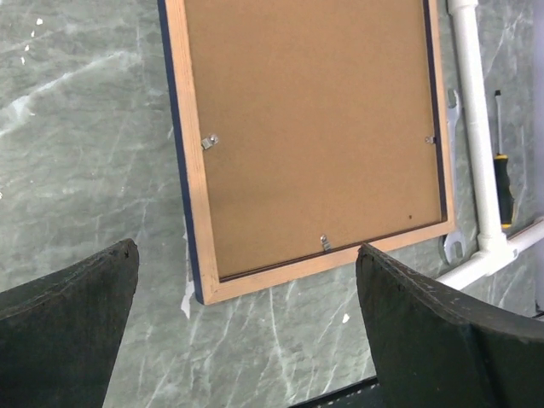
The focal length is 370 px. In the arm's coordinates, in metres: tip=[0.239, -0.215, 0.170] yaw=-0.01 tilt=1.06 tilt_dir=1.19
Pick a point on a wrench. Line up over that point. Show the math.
Wrench: at (452, 241)
Going straight down, the gripper lands at: (142, 236)
Gap right in the image ≈ 0.385 m
Gap up in the image ≈ -0.008 m
Image right, in the arm's axes = (cos(yaw), sin(yaw)) = (cos(-0.01), sin(-0.01)) = (1.000, -0.010)
Image up, in the arm's axes = (-sin(yaw), cos(yaw)) = (0.010, 1.000)
Move = gap right × image right + gap up × image up = 0.385 × (1.000, -0.010) + (-0.008) × (0.010, 1.000) = (0.385, -0.012) m
New position = tip + move = (0.239, -0.215) + (0.385, -0.012) = (0.624, -0.227) m
Length of the move = √(0.385² + (-0.012)²) = 0.385 m
Already lined up (within 0.02 m)? 0.385 ≥ 0.02, so no
